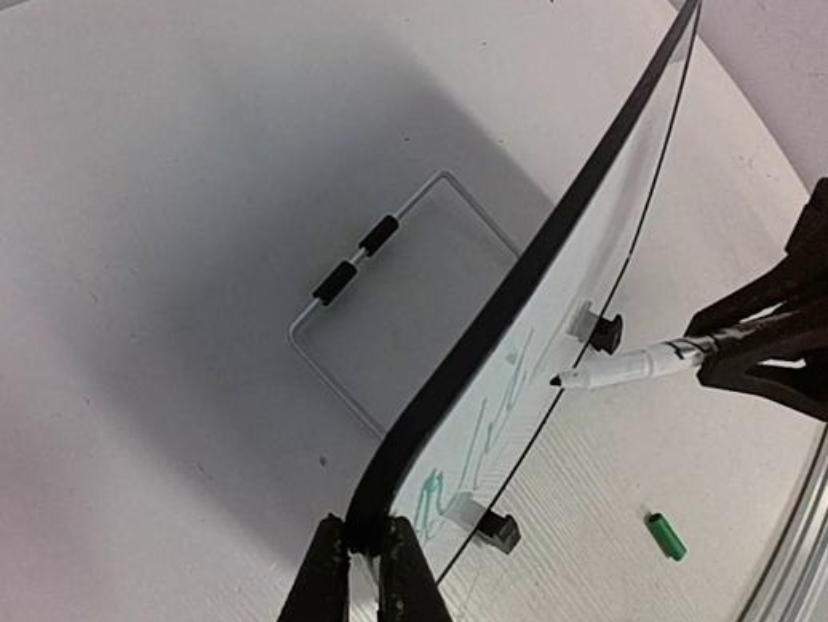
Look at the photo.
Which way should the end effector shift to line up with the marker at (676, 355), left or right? Right
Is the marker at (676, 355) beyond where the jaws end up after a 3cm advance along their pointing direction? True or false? True
